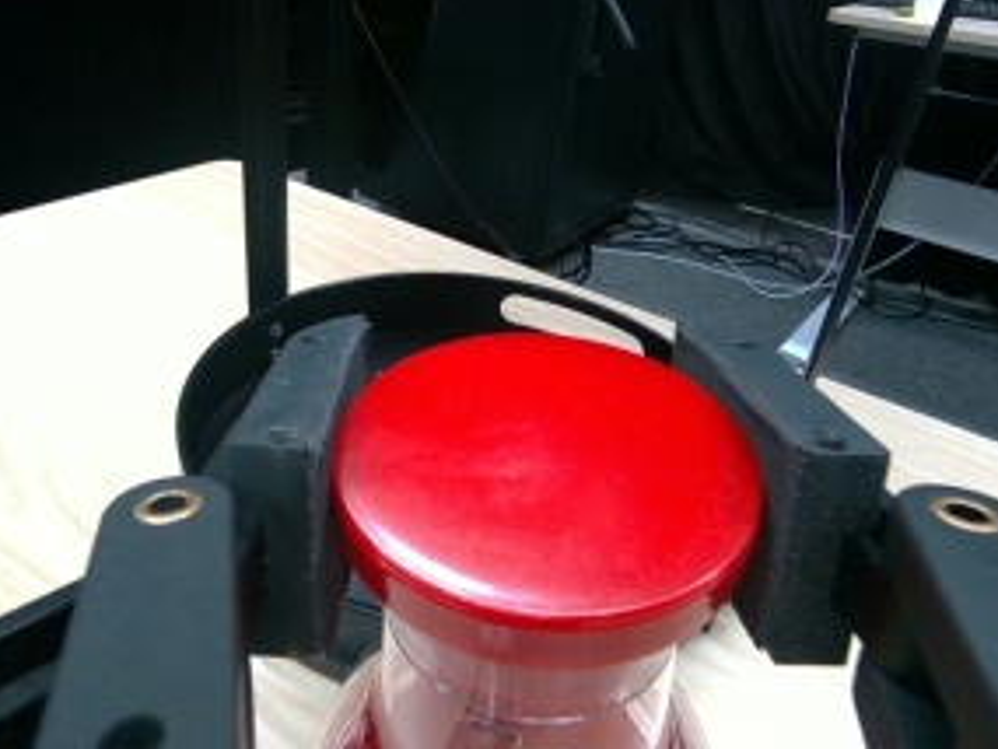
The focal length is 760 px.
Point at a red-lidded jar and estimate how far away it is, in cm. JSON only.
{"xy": [548, 477], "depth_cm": 7.5}
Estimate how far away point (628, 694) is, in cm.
7.1
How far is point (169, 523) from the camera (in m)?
0.065
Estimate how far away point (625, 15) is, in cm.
167.6
